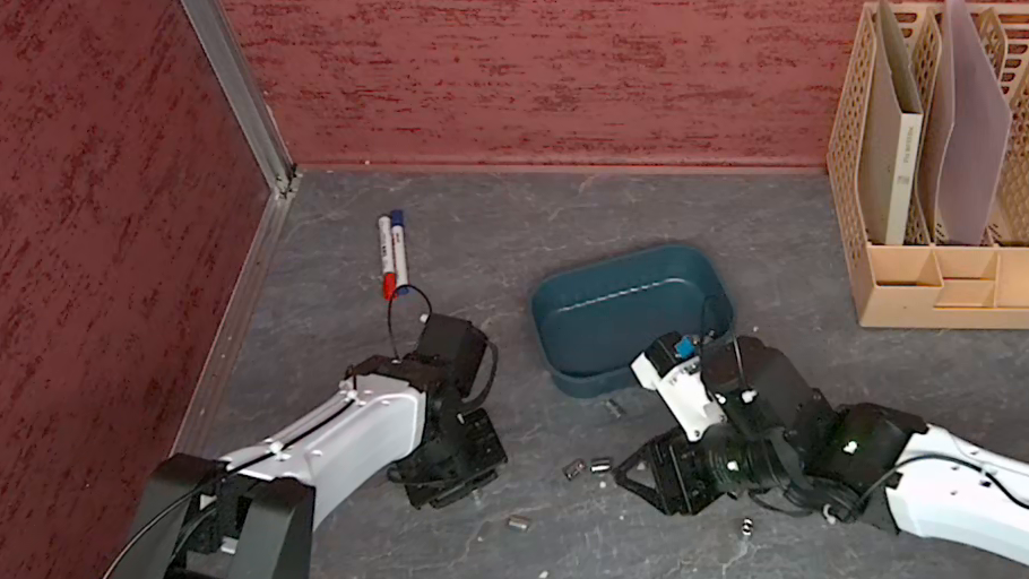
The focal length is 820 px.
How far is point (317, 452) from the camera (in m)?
0.526
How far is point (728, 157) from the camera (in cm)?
125.7
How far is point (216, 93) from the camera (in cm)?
110.4
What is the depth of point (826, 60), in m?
1.118
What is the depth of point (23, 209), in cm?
75.0
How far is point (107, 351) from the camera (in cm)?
86.6
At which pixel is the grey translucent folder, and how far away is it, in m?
(968, 152), 1.050 m
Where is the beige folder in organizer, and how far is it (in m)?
(895, 113), 0.879 m
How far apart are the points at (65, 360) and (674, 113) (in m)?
0.788
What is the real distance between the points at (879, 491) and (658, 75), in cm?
71.9
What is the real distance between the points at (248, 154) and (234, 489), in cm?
83.4
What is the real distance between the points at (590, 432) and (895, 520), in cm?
46.1
